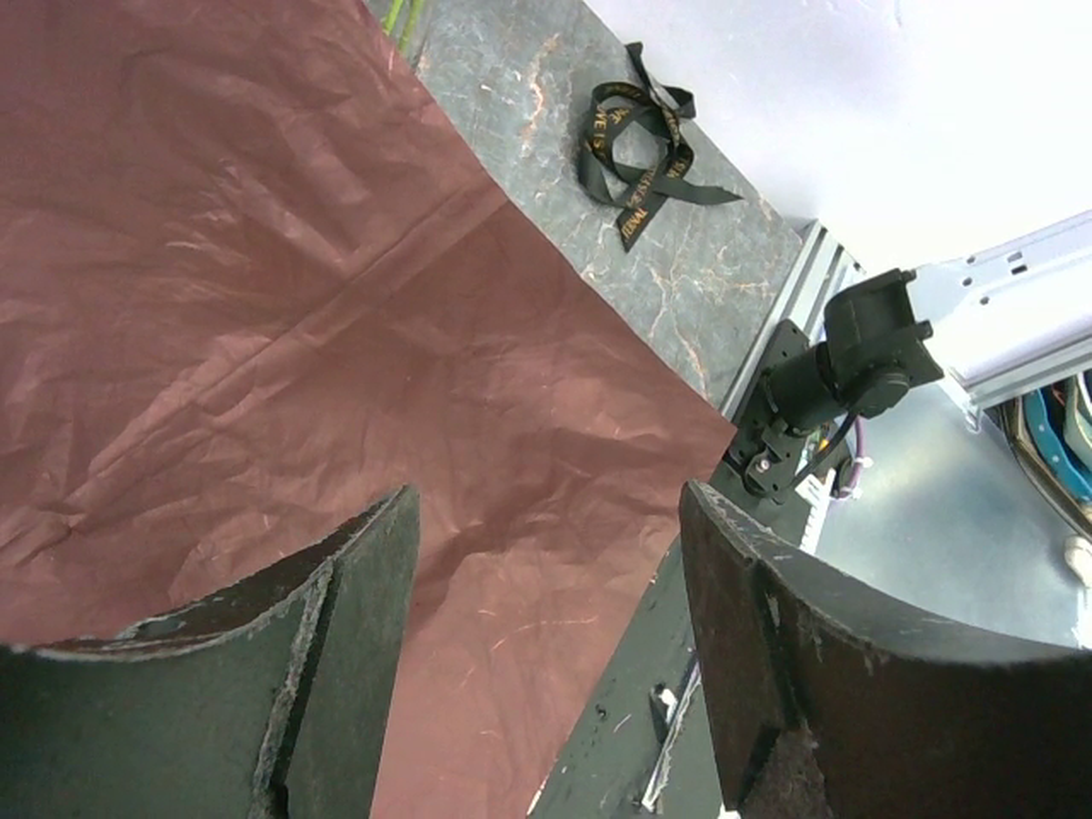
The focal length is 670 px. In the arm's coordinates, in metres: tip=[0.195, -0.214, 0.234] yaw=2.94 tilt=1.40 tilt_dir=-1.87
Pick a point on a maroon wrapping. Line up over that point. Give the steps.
Maroon wrapping: at (282, 311)
Where the gripper would land: (321, 643)
Gap right in the picture ≈ -0.050 m
Gap up in the picture ≈ 0.176 m
Picture right, in the arm's axes = (cos(yaw), sin(yaw)) = (cos(2.94), sin(2.94)) = (-0.980, 0.200)
Picture up, in the arm's axes = (-sin(yaw), cos(yaw)) = (-0.200, -0.980)
Move = gap right × picture right + gap up × picture up = -0.050 × (-0.980, 0.200) + 0.176 × (-0.200, -0.980) = (0.014, -0.182) m
Goal = tip + move = (0.195, -0.214) + (0.014, -0.182) = (0.209, -0.396) m
Distance to move = √(0.014² + (-0.182)²) = 0.183 m
Already lined up (within 0.02 m)? 0.183 ≥ 0.02, so no
